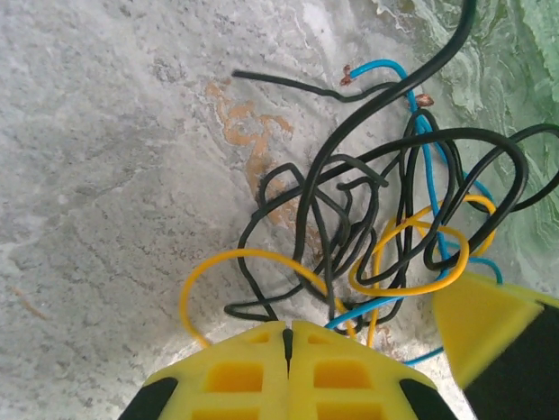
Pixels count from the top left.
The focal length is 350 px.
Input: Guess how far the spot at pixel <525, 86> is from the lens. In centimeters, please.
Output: 15.1 centimeters
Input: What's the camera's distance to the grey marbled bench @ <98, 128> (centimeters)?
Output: 8.3 centimeters
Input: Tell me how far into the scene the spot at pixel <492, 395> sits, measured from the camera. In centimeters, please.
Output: 10.0 centimeters
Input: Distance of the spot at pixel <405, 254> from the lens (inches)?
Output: 4.7 inches
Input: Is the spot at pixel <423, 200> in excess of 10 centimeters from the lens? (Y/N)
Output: Y
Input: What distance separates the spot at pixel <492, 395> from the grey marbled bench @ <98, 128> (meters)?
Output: 0.128 meters
